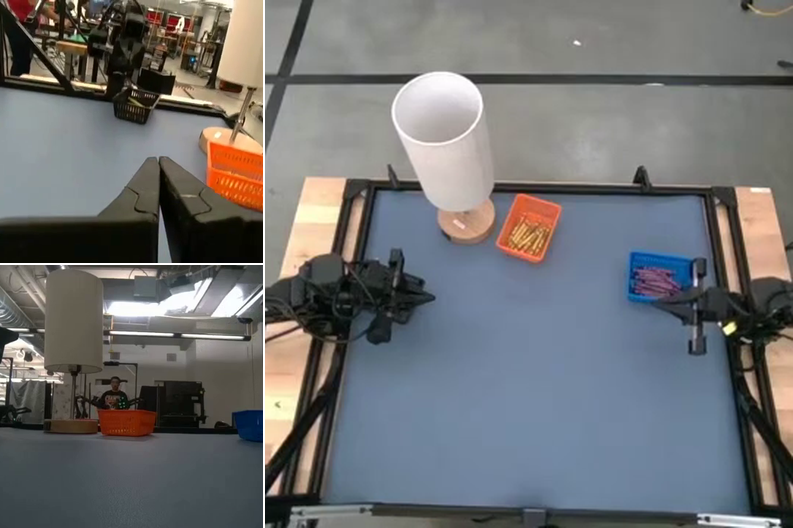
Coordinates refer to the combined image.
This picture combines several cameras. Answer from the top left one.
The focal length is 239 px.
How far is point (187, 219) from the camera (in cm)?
6.5
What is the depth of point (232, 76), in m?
0.464
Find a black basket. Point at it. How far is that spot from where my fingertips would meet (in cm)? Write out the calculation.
Where the fingertips would meet: pixel (155, 172), depth ≈ 10.9 cm
Black basket: pixel (136, 107), depth ≈ 61.9 cm
Forward = object depth − fingertip depth = 61.9 − 10.9 = 51.0 cm
Right of the fingertips ≈ 0.2 cm
Down from the fingertips ≈ -8.1 cm
Straight-line distance = √(forward² + right² + down²) = √(51.0² + 0.2² + (-8.1)²) = 51.6 cm
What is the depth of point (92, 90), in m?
0.751
